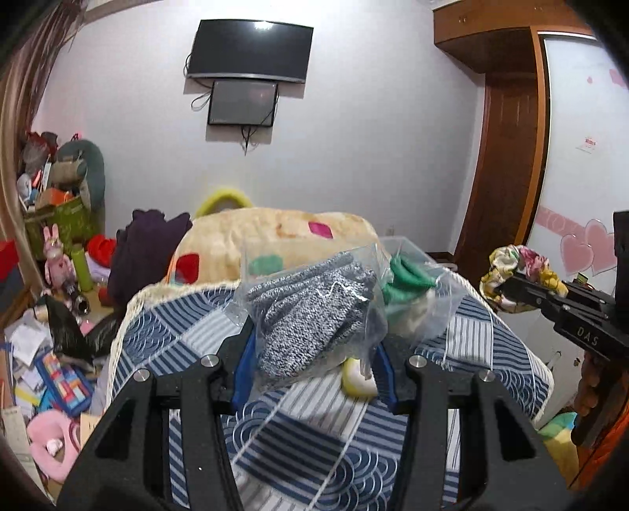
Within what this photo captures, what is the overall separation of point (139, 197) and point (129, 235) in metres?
0.93

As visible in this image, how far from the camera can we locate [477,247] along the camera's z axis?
1904mm

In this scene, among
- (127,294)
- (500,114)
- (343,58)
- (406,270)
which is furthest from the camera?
(500,114)

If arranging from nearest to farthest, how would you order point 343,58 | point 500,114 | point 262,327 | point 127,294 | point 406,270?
point 262,327, point 406,270, point 127,294, point 343,58, point 500,114

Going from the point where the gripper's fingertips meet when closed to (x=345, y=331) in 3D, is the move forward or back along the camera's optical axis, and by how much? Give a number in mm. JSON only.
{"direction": "back", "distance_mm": 36}

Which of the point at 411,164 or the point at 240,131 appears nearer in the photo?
the point at 240,131

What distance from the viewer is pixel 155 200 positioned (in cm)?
128.8

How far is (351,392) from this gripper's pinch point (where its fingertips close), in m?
0.12

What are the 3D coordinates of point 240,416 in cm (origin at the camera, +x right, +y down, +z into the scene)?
(-6.7, 14.6, 17.6)

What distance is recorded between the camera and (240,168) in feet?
4.57

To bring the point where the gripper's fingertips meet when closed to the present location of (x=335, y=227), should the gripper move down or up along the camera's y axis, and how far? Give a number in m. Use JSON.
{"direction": "up", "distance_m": 0.132}

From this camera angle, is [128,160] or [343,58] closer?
[128,160]

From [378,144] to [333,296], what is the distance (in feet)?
5.72

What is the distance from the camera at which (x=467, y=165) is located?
1.90 meters

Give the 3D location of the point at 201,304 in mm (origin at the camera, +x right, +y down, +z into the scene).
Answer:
(-156, 69, 304)

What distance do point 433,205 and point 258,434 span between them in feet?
7.25

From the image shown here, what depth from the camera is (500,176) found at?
1580 mm

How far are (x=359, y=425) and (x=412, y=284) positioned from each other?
14.3 centimetres

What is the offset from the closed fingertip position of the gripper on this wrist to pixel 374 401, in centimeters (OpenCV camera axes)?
(5.8, 10.8, 6.7)

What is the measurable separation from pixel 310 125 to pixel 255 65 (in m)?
0.54

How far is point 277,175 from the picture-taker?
1.48 metres

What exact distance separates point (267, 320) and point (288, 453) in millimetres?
145

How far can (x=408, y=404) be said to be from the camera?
60 mm

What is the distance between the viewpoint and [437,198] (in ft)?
6.41

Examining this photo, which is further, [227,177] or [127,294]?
[227,177]

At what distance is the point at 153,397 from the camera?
0.175ft

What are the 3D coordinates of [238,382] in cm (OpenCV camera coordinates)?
(-2.5, 4.2, 6.9)
